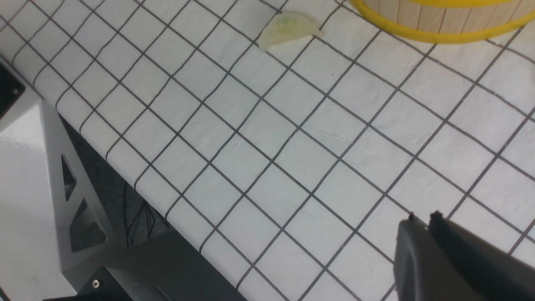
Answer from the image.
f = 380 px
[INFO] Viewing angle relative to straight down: 22°
